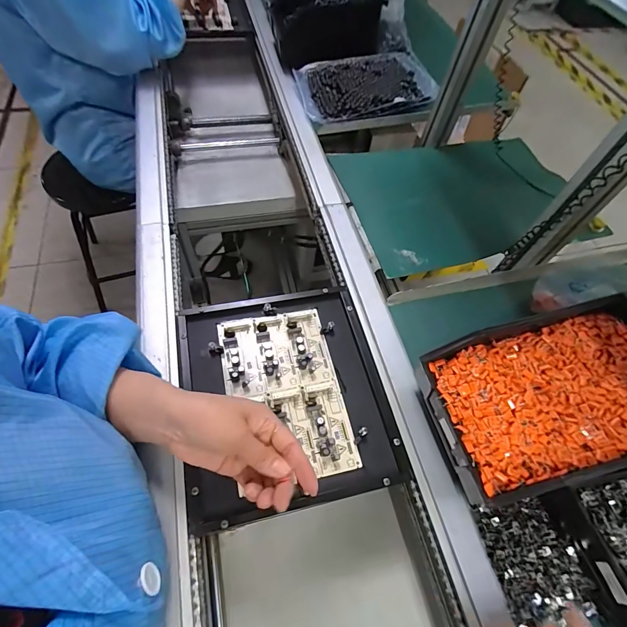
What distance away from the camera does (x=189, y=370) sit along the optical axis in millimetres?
438

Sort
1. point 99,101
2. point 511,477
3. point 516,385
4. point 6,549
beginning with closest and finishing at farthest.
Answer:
point 6,549, point 511,477, point 516,385, point 99,101

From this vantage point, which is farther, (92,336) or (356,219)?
(356,219)

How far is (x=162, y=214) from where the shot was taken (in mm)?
543

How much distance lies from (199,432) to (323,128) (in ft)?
2.041

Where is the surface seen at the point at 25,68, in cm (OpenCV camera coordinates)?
(-56.5, -48.0, 68.3)

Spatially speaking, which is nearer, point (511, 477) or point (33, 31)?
point (511, 477)

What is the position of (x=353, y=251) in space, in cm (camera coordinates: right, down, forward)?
(6.0, -9.3, 53.9)

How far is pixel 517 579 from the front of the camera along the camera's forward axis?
13.50 inches

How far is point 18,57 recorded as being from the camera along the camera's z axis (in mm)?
664

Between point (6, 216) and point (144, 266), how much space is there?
4.385ft

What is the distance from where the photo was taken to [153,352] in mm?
428

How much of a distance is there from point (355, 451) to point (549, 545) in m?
0.202

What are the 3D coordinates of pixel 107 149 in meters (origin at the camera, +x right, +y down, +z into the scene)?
(-0.498, -0.394, 0.844)

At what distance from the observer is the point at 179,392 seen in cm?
32.1

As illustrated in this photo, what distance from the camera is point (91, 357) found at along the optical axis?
33.4 cm

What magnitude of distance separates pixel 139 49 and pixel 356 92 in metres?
0.423

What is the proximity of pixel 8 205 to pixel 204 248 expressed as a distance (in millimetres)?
1111

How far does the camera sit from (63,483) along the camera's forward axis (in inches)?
8.96

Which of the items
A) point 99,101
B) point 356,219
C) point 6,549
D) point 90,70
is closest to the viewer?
point 6,549

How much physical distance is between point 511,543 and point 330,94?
78.8 cm

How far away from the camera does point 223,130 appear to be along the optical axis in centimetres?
80.8
